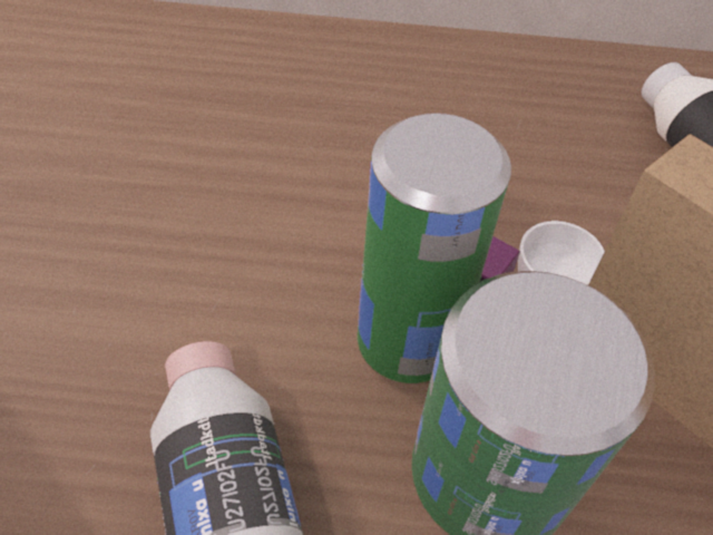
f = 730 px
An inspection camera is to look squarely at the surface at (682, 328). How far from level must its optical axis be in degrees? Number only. 0
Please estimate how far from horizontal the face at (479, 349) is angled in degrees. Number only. 0
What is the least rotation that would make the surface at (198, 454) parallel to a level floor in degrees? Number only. 15
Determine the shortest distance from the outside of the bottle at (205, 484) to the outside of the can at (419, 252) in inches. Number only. 2.3
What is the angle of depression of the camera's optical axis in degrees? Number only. 52
